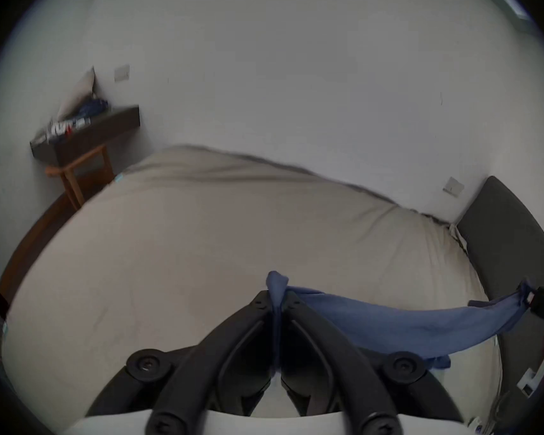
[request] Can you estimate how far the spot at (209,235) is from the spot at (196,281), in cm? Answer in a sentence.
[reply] Going straight from the spot at (196,281) to the spot at (209,235) covers 14.7cm.
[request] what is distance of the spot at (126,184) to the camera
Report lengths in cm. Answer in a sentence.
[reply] The range from the camera to the spot at (126,184) is 58.2cm.
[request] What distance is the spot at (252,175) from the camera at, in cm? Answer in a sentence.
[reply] The spot at (252,175) appears at a camera distance of 76.9cm.
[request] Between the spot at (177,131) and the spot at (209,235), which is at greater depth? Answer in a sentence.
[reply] Between the spot at (177,131) and the spot at (209,235), the greater distance from the camera belongs to the spot at (177,131).
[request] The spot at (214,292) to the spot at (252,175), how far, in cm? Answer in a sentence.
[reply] The distance from the spot at (214,292) to the spot at (252,175) is 53.4cm.
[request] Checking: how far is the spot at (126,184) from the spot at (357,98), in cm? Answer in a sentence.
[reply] The Euclidean distance from the spot at (126,184) to the spot at (357,98) measures 105.0cm.
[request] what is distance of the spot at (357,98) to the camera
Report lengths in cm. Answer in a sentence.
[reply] The distance from the camera to the spot at (357,98) comes out to 62.5cm.
